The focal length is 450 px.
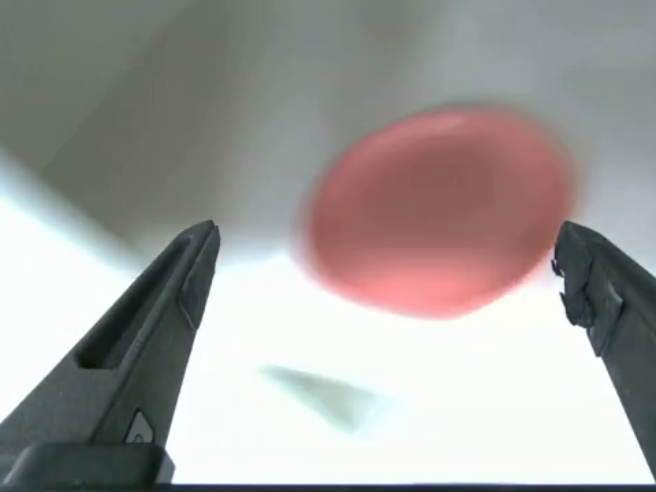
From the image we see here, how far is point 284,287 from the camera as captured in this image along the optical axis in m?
0.29

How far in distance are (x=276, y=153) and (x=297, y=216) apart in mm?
69

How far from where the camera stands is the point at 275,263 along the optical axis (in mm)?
303

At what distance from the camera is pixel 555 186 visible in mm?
246

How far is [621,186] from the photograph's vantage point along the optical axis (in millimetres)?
229

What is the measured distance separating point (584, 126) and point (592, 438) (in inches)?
7.18

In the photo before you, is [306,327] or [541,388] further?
[306,327]

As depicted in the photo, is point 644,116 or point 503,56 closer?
point 644,116

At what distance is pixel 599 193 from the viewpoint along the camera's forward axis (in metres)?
0.23

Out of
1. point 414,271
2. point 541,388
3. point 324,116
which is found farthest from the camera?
point 324,116

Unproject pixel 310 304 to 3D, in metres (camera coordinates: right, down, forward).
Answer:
(-0.010, 0.036, 0.275)

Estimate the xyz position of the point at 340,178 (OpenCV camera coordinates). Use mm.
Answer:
(10, -49, 321)

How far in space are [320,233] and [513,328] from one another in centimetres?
14.0

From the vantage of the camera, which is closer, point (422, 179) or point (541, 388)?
point (541, 388)

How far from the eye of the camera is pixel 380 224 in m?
0.28

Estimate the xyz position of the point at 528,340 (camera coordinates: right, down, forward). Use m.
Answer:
(0.098, 0.047, 0.208)

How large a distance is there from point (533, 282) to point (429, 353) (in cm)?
6.6

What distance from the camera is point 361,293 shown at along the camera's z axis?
264mm

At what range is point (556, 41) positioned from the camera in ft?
1.02

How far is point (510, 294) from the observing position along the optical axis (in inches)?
8.82

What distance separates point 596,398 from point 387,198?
16.6 cm

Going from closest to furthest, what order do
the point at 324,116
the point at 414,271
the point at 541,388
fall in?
the point at 541,388 → the point at 414,271 → the point at 324,116

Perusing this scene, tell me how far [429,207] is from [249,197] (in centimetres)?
14.2
